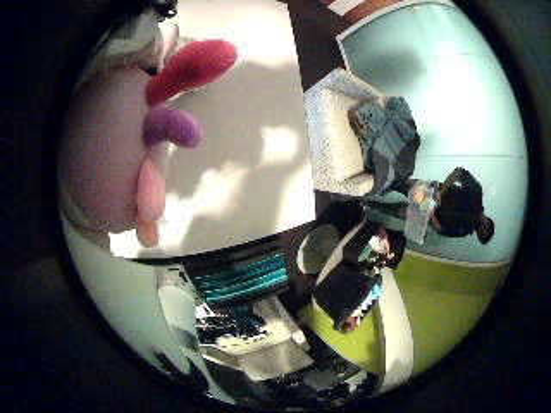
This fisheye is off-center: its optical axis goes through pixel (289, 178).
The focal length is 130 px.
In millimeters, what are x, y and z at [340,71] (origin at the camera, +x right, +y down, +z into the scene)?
(302, -649, 635)

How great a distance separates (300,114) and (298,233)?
3.990 feet

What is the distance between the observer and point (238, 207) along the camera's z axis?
0.703ft

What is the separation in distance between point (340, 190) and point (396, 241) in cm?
87.0

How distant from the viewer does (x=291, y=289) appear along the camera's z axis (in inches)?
46.55

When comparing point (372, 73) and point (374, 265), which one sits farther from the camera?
point (372, 73)

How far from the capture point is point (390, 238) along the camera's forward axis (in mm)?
996

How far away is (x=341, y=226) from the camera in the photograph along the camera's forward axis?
5.184 ft

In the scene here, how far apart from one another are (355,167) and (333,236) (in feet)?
3.034

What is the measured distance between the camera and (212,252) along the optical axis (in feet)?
0.730

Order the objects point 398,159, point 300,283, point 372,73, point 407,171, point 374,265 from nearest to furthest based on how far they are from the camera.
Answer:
point 374,265, point 407,171, point 398,159, point 300,283, point 372,73

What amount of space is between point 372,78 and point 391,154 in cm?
143.5

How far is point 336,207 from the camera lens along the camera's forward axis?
59.98 inches

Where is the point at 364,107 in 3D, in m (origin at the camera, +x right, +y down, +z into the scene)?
(0.524, -0.491, 0.789)

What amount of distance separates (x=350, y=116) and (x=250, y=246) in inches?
38.79

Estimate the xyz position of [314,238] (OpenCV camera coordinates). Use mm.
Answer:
(238, 659, 1267)

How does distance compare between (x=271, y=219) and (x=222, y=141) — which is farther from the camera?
(x=271, y=219)

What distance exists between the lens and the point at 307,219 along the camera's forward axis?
0.290m

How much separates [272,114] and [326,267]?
0.925 metres

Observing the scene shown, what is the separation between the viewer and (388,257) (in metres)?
0.651

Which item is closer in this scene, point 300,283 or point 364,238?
point 364,238

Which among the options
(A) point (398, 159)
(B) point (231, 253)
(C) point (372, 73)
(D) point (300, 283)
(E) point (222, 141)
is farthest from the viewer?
(C) point (372, 73)

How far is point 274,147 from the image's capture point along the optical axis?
247 millimetres
